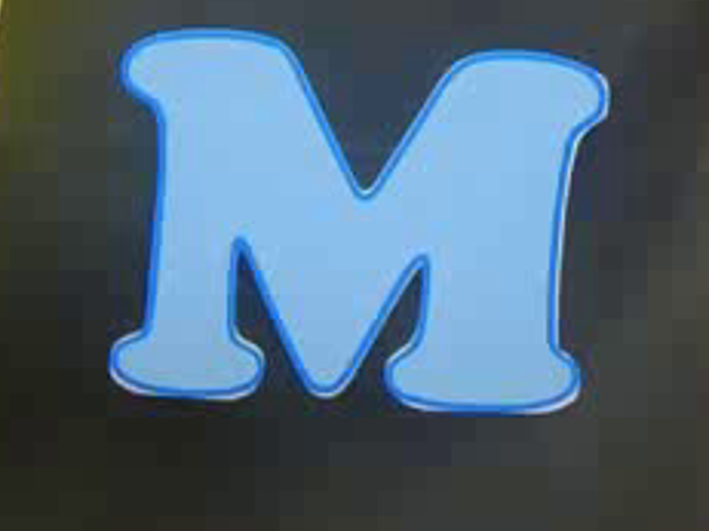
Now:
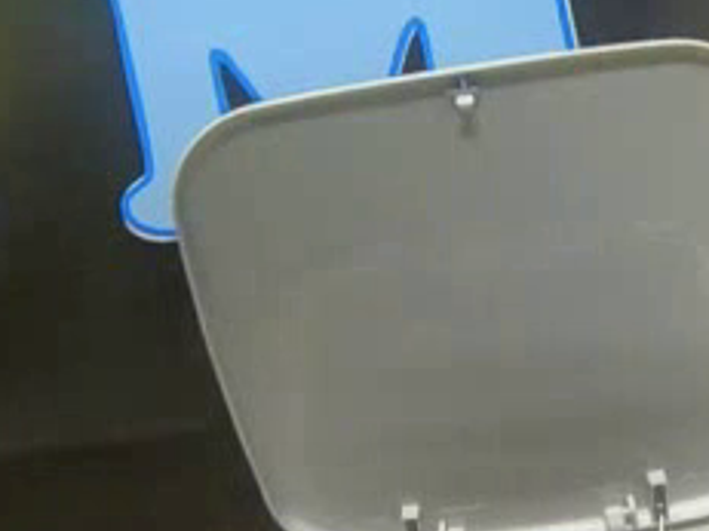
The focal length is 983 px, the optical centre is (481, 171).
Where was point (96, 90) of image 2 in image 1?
[120, 246]
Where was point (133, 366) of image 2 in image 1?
[65, 503]
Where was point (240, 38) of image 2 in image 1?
[265, 235]
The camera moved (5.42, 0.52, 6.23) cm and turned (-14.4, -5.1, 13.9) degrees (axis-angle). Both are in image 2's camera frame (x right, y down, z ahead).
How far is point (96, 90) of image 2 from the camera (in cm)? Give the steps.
Same point in image 1: (120, 246)
Lens distortion: too large to triangulate
Depth by eye ≈ 57.7 cm
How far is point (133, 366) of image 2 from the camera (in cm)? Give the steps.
Same point in image 1: (65, 503)
Lens distortion: too large to triangulate
Depth by eye ≈ 60.6 cm
